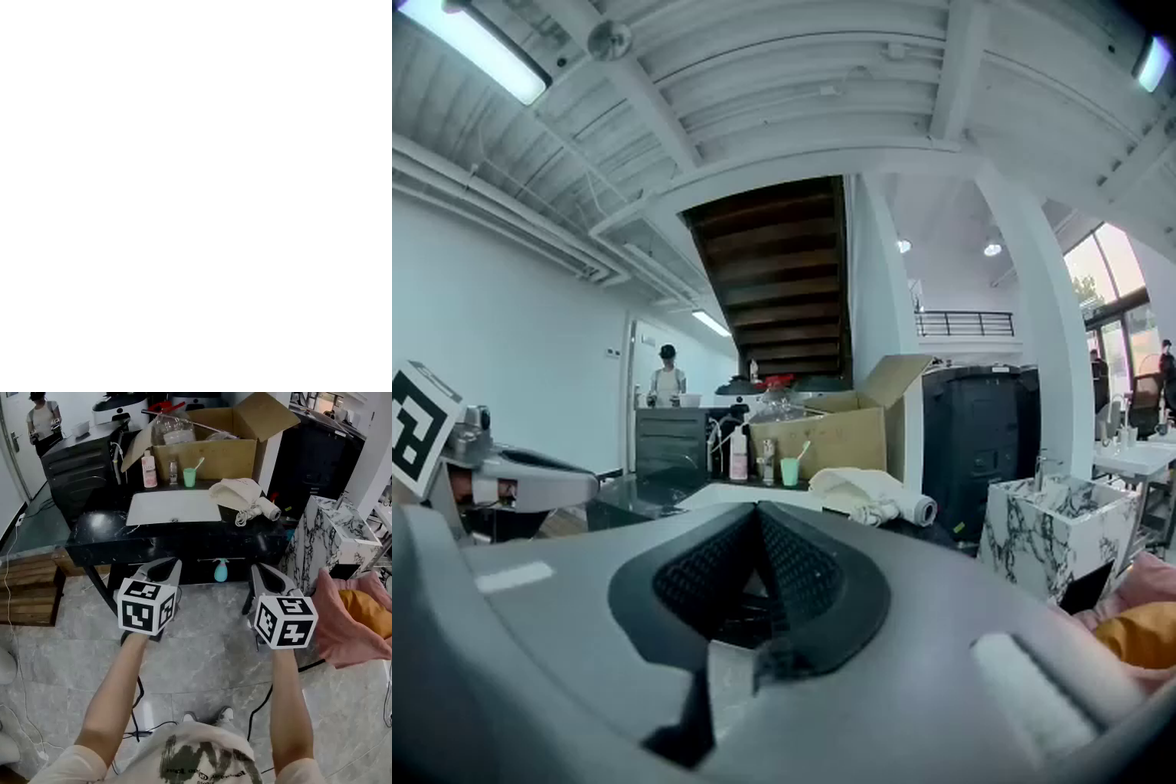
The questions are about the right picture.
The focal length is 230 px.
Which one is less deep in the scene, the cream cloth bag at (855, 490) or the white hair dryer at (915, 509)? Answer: The white hair dryer, I think.
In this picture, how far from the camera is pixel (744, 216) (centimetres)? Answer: It's roughly 155.4 centimetres from the lens.
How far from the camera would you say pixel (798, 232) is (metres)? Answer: Somewhere near 1.659 metres.
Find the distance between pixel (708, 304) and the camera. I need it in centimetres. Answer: Approximately 308.7 centimetres.
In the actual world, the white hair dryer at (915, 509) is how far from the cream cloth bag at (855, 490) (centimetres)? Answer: Roughly 16.5 centimetres in a straight line.
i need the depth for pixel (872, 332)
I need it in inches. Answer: 65.7 inches or so.
